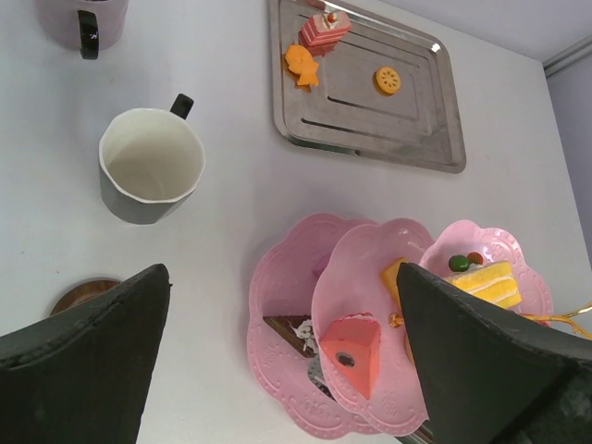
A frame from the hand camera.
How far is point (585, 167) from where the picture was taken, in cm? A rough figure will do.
85 cm
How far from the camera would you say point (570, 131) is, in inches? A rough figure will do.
34 in
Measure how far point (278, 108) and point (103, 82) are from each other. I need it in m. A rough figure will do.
0.21 m
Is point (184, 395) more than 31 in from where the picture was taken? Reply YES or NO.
NO
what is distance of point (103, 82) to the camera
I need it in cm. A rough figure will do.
43 cm
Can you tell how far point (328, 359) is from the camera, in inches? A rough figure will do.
14 in
